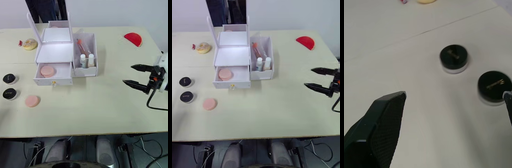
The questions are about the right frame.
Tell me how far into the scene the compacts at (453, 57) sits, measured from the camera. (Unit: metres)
0.270
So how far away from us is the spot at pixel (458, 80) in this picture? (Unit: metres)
0.268
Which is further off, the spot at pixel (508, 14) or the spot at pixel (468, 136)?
spot at pixel (508, 14)
